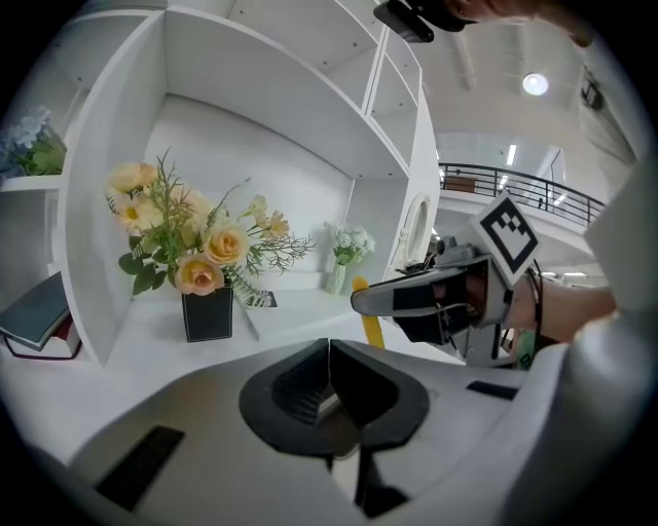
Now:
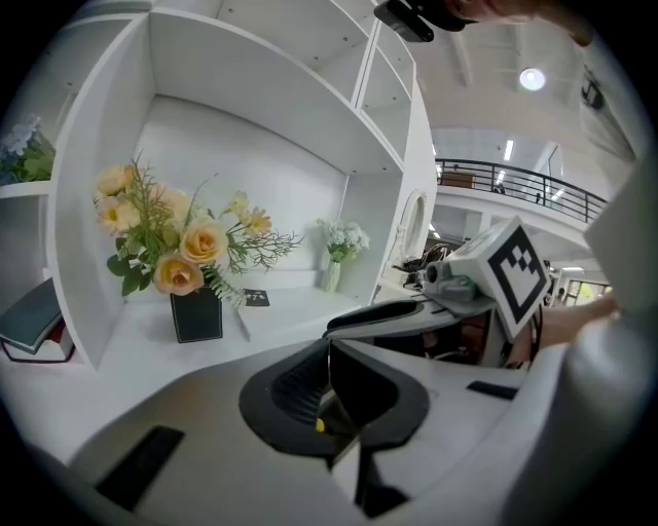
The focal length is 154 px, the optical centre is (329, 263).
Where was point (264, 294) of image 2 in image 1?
[271, 295]
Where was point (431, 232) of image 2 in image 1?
[433, 236]
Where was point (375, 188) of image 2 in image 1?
[381, 193]
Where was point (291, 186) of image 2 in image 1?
[299, 189]
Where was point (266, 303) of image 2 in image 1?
[274, 304]
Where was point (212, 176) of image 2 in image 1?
[222, 177]
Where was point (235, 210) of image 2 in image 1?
[254, 213]
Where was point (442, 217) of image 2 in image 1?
[445, 221]
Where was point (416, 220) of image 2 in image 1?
[419, 224]
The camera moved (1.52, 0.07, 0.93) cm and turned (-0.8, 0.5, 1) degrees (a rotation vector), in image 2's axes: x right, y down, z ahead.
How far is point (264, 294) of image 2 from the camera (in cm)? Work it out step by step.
In image 1: (271, 295)
Lens distortion: small
With the camera's turn undone = (271, 295) rotated by (0.8, -0.5, -1) degrees = (270, 294)
Parallax in x = 270 - 264 = 6 px, too small to triangulate
Depth by eye ~ 44.7 cm
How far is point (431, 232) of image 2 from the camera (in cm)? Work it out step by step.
In image 1: (433, 236)
Lens distortion: too large to triangulate
Depth by eye ~ 474.6 cm
